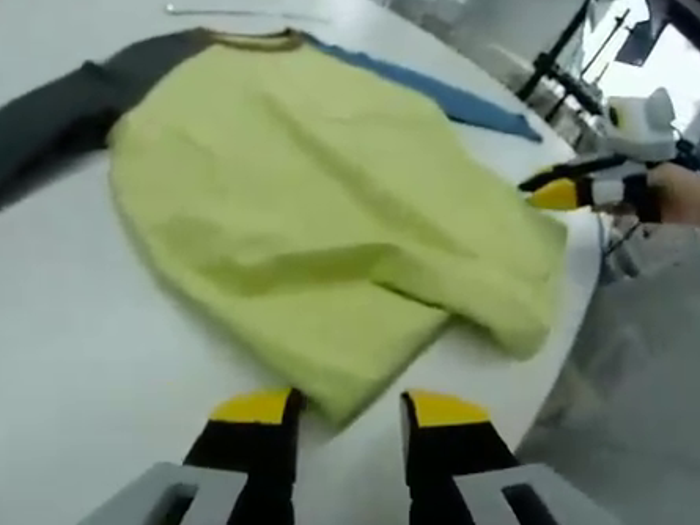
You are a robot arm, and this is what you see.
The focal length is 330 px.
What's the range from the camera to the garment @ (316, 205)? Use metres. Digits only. 0.182
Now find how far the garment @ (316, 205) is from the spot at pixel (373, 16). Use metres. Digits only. 0.750
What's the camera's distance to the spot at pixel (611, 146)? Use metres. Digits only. 0.252
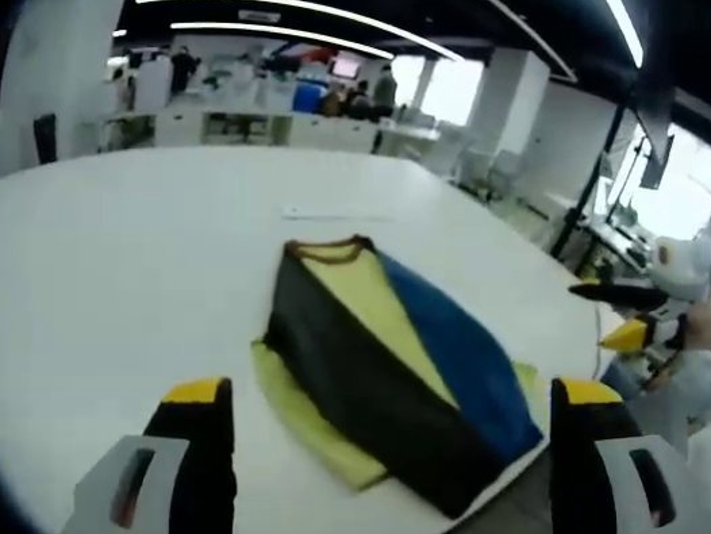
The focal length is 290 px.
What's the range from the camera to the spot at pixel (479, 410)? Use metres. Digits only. 0.274
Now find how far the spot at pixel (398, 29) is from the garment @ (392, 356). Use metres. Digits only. 6.005
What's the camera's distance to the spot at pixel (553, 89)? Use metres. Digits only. 3.509
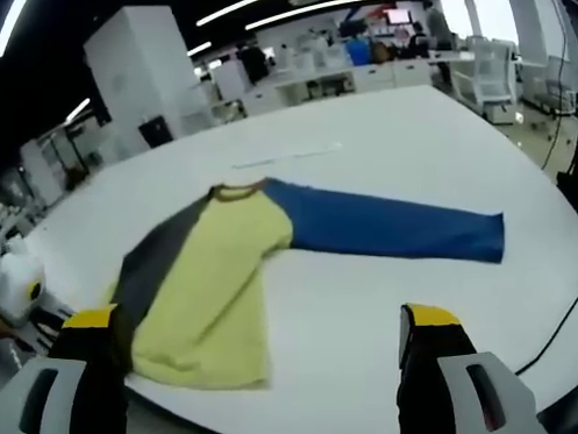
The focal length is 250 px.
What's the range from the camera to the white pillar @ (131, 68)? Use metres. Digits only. 2.194
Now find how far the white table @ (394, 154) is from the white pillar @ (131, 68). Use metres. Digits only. 3.239
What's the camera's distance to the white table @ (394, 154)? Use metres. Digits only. 0.483
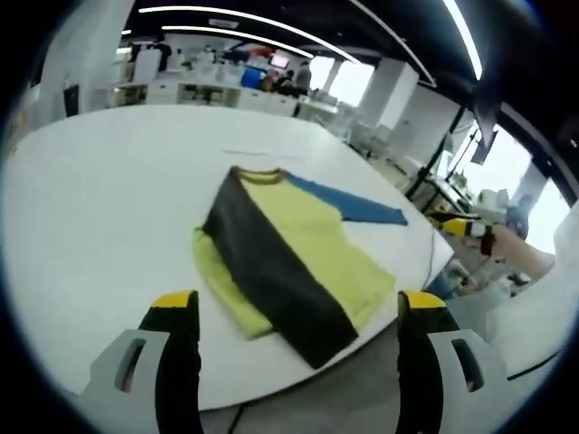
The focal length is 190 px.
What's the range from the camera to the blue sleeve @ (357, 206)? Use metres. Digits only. 0.543
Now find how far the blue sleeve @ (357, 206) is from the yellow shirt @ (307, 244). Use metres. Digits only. 0.261
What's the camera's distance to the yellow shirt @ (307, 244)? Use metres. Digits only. 0.349
